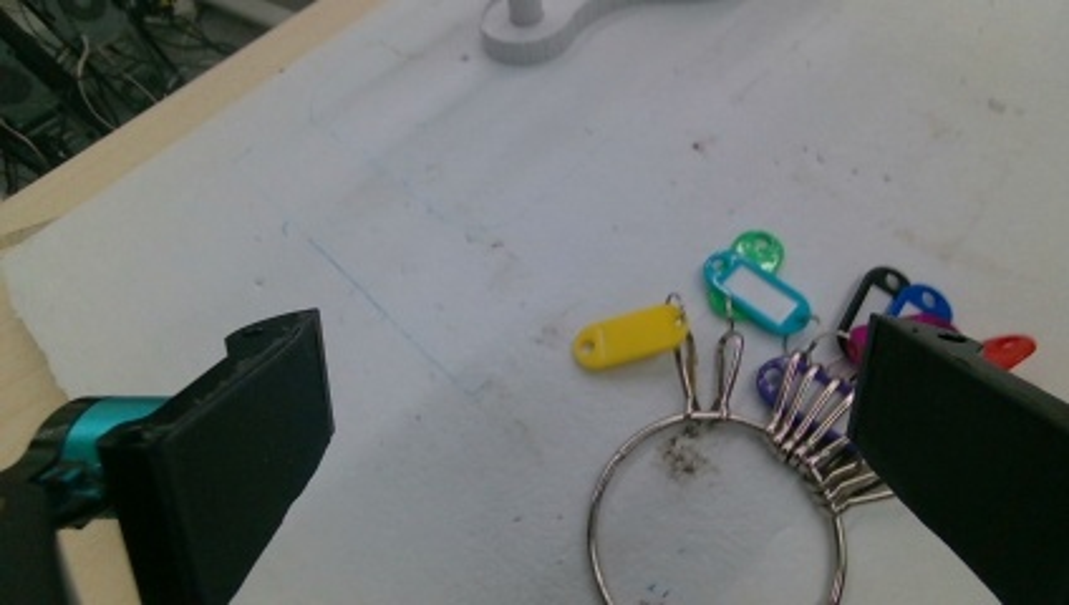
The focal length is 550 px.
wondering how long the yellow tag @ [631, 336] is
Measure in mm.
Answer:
Roughly 48 millimetres.
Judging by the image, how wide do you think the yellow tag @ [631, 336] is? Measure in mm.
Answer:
Roughly 20 millimetres.
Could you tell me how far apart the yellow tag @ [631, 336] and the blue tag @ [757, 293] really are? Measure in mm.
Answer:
Roughly 58 millimetres.
